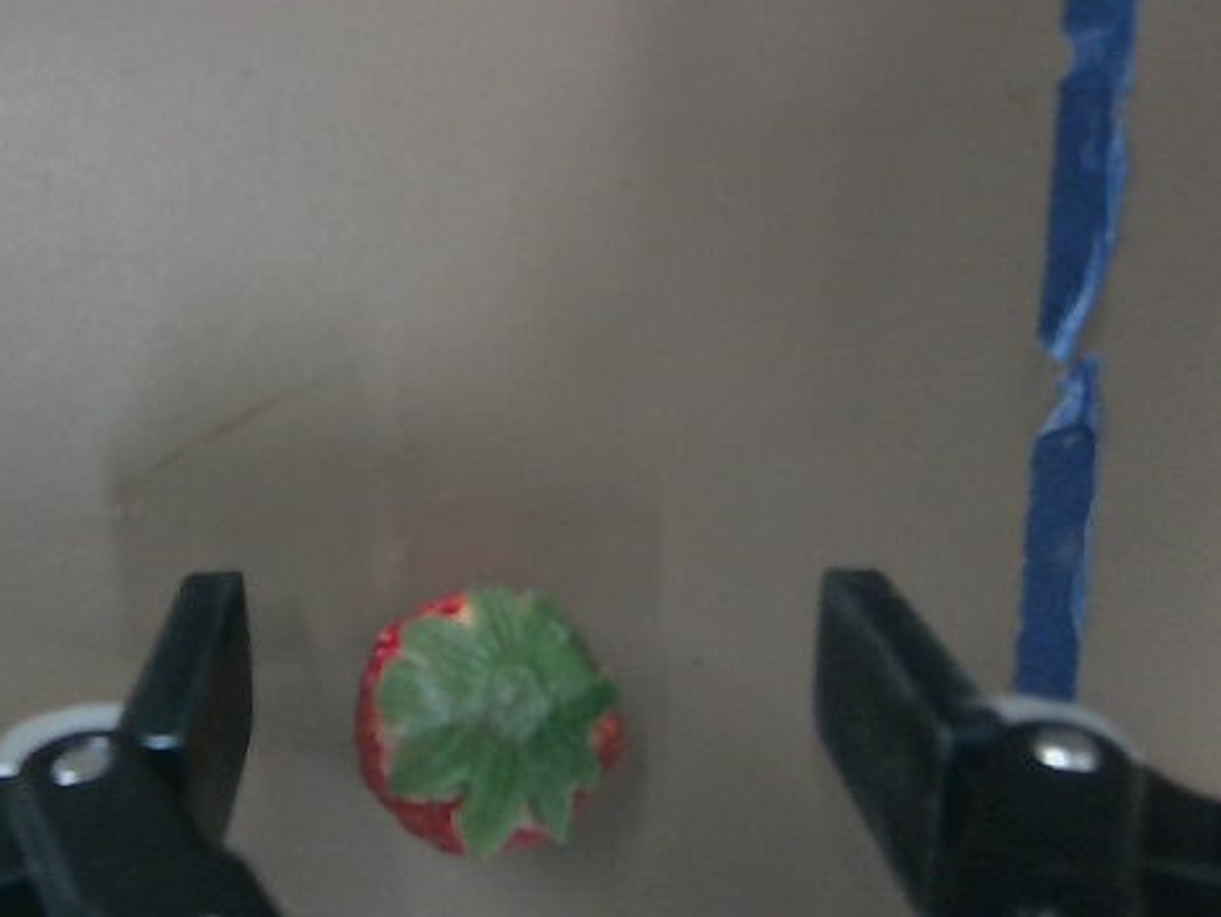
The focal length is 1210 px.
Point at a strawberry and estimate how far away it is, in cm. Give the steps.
Position in the image: (490, 727)
Endpoints: (461, 592), (512, 847)
Size in pixels = √((512 - 461)² + (847 - 592)²) = 260 px
True size ≈ 3.2 cm
Depth = focal length · true size / size in pixels = 1210 · 3.2 / 260 = 14.9 cm
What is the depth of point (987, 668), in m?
0.170
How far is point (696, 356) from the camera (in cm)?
15.5
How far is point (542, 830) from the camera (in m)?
0.150
